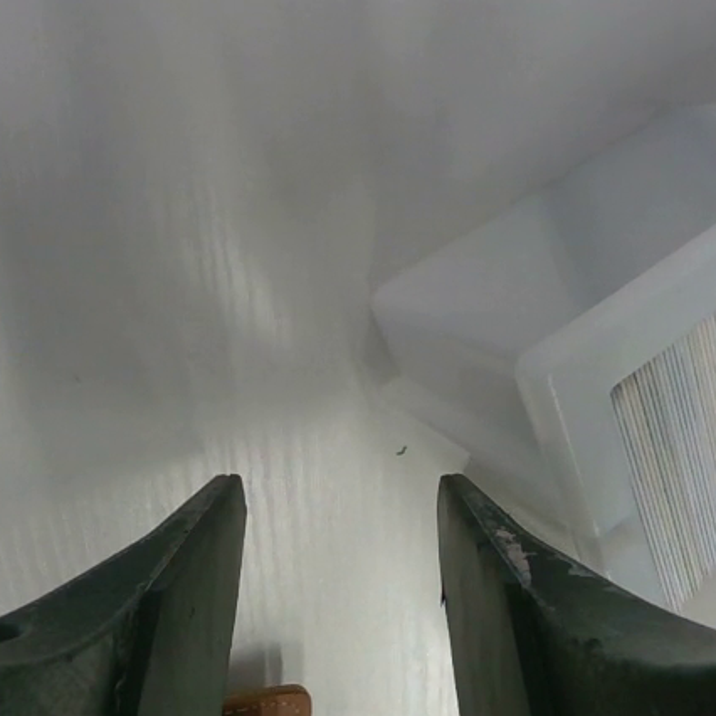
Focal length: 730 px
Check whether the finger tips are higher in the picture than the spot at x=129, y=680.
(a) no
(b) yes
b
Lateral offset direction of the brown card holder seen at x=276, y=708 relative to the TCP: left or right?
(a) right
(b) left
b
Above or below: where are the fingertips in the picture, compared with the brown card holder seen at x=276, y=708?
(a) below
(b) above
b
